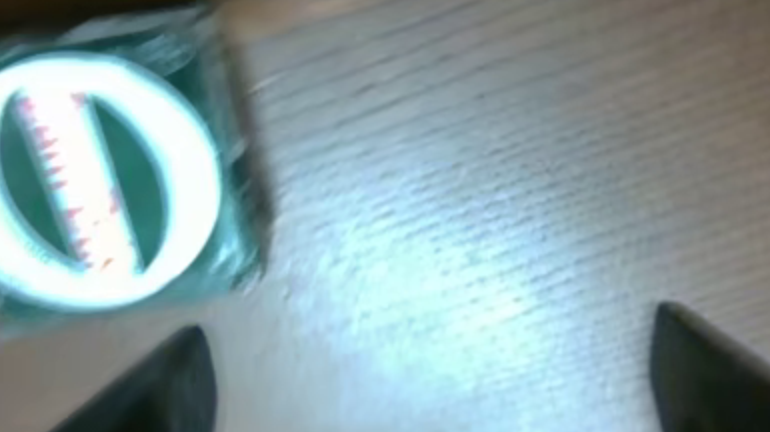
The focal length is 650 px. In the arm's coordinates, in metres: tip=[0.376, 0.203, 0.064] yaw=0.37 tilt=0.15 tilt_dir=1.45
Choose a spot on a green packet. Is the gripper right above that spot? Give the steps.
Green packet: at (93, 197)
Spot straight below the gripper: (394, 181)
Gap right in the image ≈ -0.061 m
Gap up in the image ≈ 0.012 m, ignoring height (the point only appears below the landing spot because of the viewpoint)
Image right, in the arm's axes = (cos(yaw), sin(yaw)) = (cos(0.37), sin(0.37)) = (0.932, 0.362)
Image up, in the arm's axes = (-sin(yaw), cos(yaw)) = (-0.362, 0.932)
Move = gap right * image right + gap up * image up = -0.061 * (0.932, 0.362) + 0.012 * (-0.362, 0.932) = (-0.061, -0.011) m
Target = tip + move = (0.376, 0.203) + (-0.061, -0.011) = (0.315, 0.192) m
Distance to move = sqrt((-0.061)^2 + (-0.011)^2) = 0.062 m
Lined up (within 0.02 m)? 0.062 >= 0.02, so no
